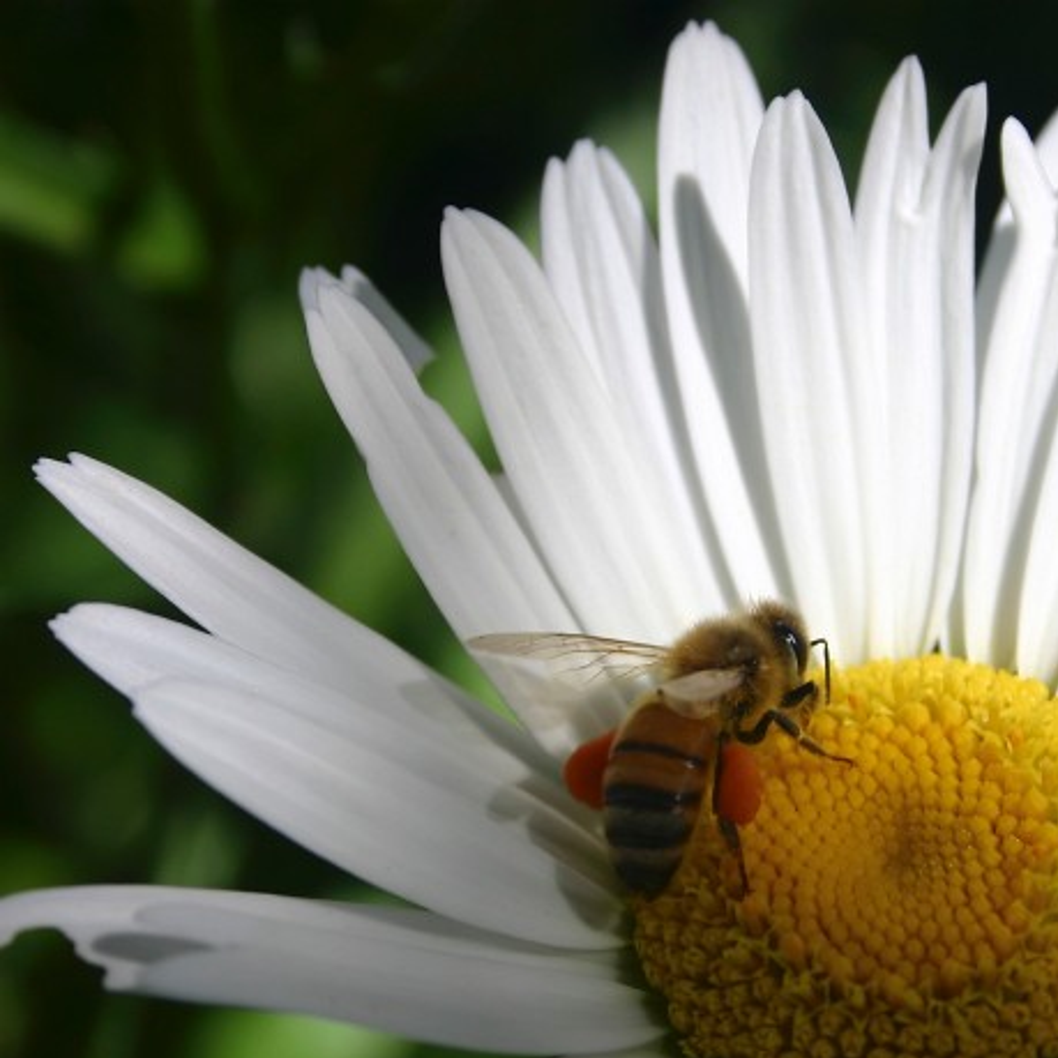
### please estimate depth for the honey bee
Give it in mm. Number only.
129

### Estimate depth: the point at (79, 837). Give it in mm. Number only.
178

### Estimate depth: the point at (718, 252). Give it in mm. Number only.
139

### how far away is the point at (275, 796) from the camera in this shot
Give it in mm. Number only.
122

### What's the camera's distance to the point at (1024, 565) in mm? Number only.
139

